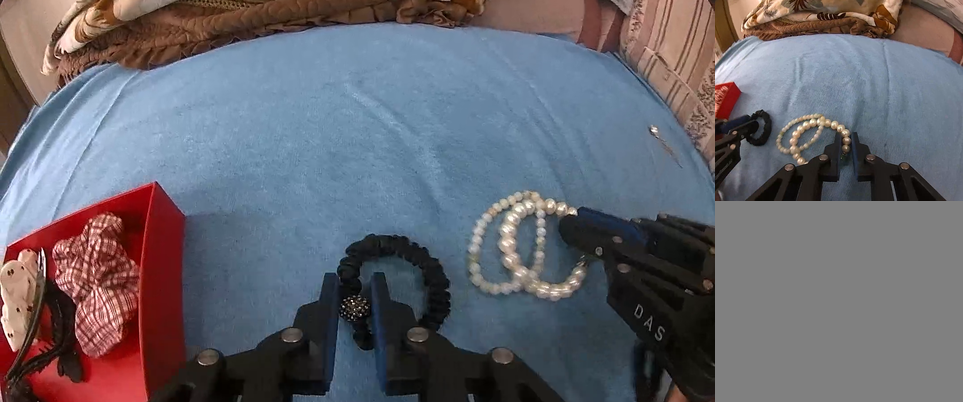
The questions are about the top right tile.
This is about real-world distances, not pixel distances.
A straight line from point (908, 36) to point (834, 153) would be 16 inches long.
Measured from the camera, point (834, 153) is 3 inches away.
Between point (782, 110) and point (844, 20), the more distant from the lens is point (844, 20).
